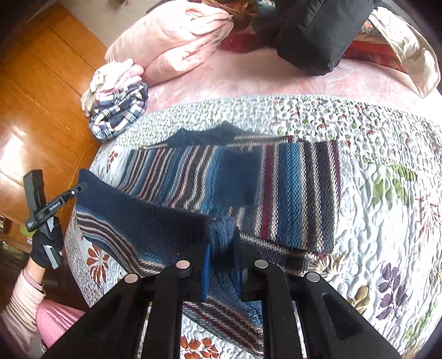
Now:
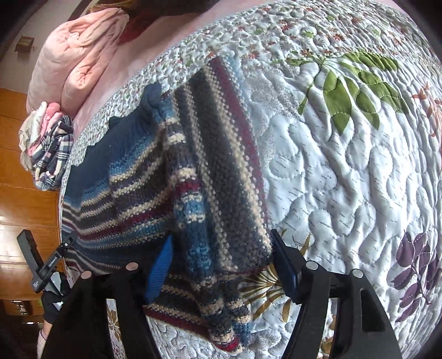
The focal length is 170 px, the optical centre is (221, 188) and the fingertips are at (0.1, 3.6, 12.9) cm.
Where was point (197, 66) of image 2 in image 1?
[311, 128]
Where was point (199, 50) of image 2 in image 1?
[314, 115]
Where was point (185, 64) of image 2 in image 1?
[302, 120]
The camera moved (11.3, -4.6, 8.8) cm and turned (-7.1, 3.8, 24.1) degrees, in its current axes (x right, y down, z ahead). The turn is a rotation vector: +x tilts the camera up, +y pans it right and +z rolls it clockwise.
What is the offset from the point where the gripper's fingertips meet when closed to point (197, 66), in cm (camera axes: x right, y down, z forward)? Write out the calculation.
Match in image 1: (311, 128)
Lens distortion: too large to triangulate
Estimated depth ≈ 16.9 cm
Right of the camera ≈ -2.9 cm
Down from the camera ≈ -15.1 cm
Offset = (right, down, depth) − fingertips = (-2.9, -15.1, 16.9) − (0.1, 3.6, 12.9) = (-3.0, -18.7, 4.0) cm
Between the fingers? no
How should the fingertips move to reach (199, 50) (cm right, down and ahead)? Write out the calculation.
Match in image 1: (314, 115)
Lens distortion: too large to triangulate
Estimated depth ≈ 17.2 cm
Right of the camera ≈ -3.0 cm
Down from the camera ≈ -18.7 cm
Offset = (right, down, depth) − fingertips = (-3.0, -18.7, 17.2) − (0.1, 3.6, 12.9) = (-3.1, -22.3, 4.3) cm
Between the fingers? no
